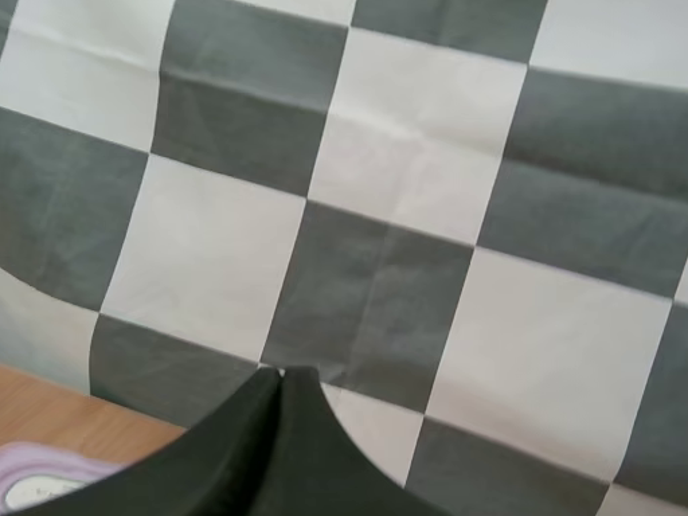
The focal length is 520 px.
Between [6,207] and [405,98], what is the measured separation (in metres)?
0.391

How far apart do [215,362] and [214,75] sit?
0.259 m

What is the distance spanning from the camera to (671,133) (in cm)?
39.8

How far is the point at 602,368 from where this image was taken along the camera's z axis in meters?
0.420

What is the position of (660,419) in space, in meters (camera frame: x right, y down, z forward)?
(0.251, 0.129, 0.411)

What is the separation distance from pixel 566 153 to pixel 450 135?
9.4cm

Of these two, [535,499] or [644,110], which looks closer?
[644,110]

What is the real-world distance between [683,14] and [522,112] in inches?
5.33

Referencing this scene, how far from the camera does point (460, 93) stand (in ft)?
1.429

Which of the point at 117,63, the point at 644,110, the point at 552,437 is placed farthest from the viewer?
the point at 117,63

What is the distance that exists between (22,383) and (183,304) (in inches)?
6.50

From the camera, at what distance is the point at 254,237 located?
0.477 metres

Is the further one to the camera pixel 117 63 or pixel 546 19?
pixel 117 63

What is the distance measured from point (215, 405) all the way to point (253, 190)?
0.199 meters

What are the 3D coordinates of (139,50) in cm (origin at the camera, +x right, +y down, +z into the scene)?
(-18.5, -18.8, 46.4)

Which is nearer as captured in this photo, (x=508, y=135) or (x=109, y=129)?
(x=508, y=135)

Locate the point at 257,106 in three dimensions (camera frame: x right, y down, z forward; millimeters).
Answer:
(-77, -135, 462)

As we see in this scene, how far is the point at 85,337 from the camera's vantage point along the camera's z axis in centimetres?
48.9

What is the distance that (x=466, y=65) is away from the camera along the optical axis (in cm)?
43.1

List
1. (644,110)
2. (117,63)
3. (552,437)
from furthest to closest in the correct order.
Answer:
(117,63) → (552,437) → (644,110)

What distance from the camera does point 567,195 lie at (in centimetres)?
42.3

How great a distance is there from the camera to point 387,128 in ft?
1.481

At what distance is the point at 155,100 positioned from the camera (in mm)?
470
